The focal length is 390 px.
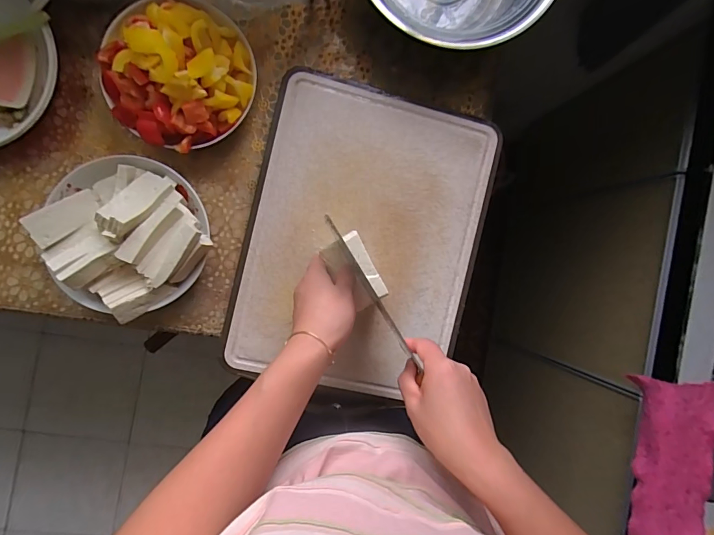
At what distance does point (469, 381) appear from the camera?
36.4cm

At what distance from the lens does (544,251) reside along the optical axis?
108.8 cm

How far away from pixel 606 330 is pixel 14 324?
1.508 meters

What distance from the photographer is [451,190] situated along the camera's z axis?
52.5 cm

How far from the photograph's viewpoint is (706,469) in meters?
0.604

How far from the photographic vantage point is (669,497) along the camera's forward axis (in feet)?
1.992

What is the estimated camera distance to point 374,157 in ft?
1.684

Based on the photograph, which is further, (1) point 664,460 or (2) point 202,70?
(1) point 664,460

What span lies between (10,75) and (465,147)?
0.550 meters

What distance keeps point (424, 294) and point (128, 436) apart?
3.674 ft

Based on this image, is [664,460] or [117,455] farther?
[117,455]

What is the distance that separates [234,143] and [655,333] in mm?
732

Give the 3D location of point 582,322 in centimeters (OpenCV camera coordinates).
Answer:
(50.5, 12.4, 88.5)

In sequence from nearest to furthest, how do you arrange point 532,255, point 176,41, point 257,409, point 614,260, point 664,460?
point 257,409 < point 176,41 < point 664,460 < point 614,260 < point 532,255

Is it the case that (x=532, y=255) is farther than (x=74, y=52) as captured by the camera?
Yes

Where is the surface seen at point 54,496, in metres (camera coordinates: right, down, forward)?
(-0.886, 0.672, 1.157)

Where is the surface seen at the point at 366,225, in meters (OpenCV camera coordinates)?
(0.012, -0.054, 0.513)

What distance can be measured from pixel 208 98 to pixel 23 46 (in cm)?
22.0

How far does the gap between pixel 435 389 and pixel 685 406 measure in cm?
50.5

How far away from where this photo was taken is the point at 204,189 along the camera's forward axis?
1.665ft

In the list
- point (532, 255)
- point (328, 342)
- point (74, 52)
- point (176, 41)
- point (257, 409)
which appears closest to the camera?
point (257, 409)

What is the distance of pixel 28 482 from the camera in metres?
1.154

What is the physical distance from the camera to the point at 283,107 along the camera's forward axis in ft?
1.624
